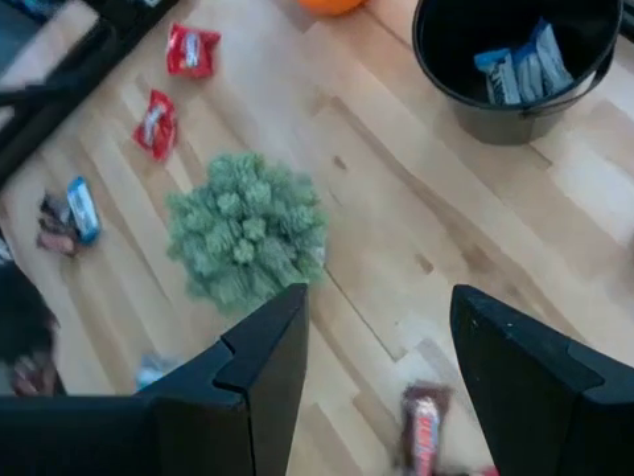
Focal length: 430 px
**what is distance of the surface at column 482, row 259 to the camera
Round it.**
39 centimeters

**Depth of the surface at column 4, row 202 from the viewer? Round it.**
69 centimeters

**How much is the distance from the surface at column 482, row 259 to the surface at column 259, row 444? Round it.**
36 centimeters

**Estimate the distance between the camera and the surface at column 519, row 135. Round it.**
36 centimeters

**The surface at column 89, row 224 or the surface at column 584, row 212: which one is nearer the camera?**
the surface at column 584, row 212

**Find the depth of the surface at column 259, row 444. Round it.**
6 centimeters

